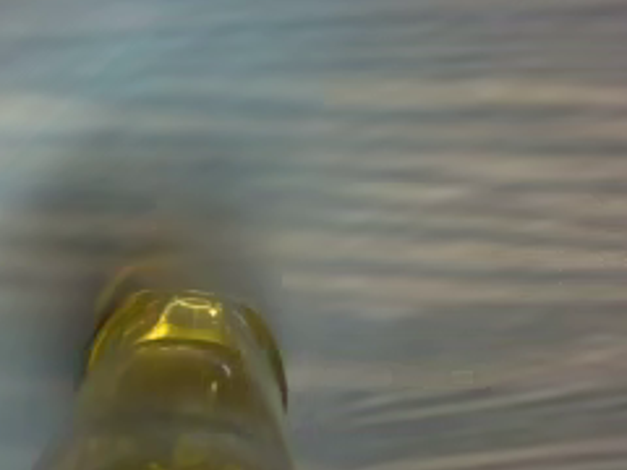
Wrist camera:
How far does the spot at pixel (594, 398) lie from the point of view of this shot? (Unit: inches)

approx. 8.7 in

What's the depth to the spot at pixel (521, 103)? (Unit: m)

approx. 0.213 m

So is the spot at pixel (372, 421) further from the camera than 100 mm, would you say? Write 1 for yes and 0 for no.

1

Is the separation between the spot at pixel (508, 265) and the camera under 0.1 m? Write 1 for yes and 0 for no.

0

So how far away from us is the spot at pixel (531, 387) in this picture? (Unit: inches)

approx. 8.5 in

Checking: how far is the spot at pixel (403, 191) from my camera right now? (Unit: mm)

approx. 207 mm

